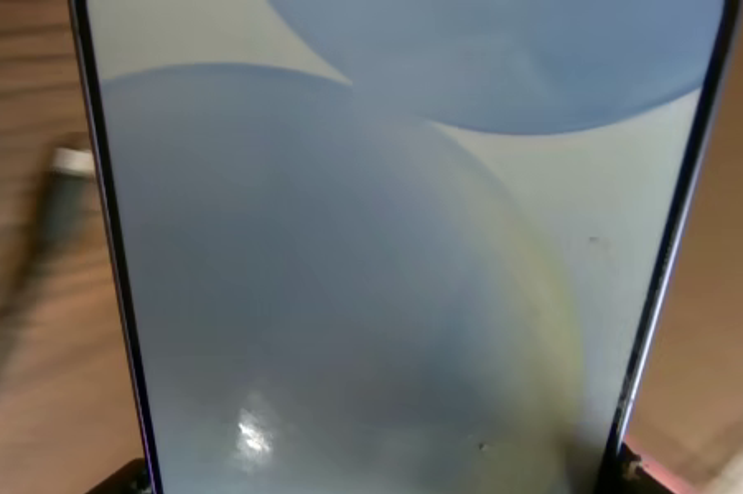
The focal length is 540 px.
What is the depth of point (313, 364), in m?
0.079
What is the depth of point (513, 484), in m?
0.087
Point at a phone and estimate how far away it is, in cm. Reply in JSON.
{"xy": [397, 167], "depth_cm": 6.9}
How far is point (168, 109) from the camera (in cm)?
6.5
